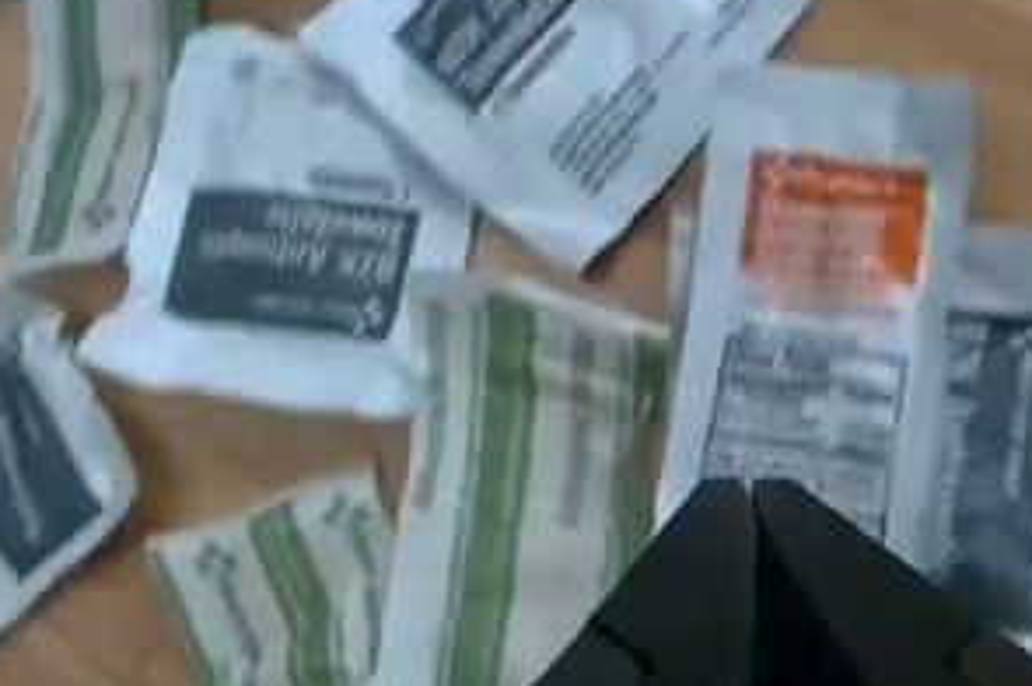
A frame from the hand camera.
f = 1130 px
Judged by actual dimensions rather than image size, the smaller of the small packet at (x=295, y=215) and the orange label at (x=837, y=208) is the orange label.
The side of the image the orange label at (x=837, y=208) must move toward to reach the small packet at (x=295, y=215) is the left.
